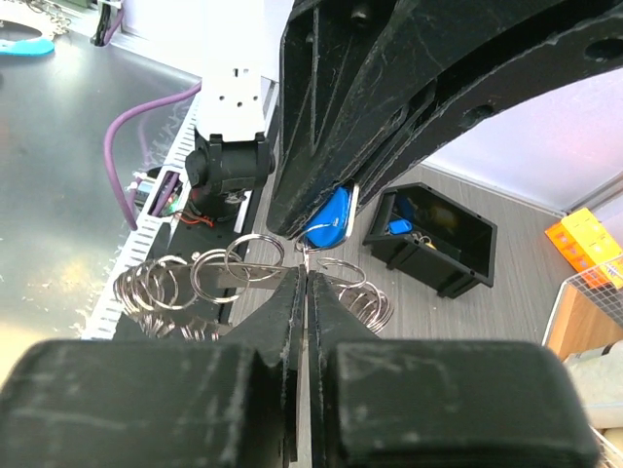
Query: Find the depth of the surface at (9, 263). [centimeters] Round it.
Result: 40 cm
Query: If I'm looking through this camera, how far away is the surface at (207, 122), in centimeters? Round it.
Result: 37 cm
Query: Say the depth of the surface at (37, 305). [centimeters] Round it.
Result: 39 cm
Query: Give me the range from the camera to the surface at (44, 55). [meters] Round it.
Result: 0.56 m
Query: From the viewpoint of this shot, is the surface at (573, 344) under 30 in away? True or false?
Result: true
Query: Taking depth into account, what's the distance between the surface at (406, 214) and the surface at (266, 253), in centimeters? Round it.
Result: 25 cm
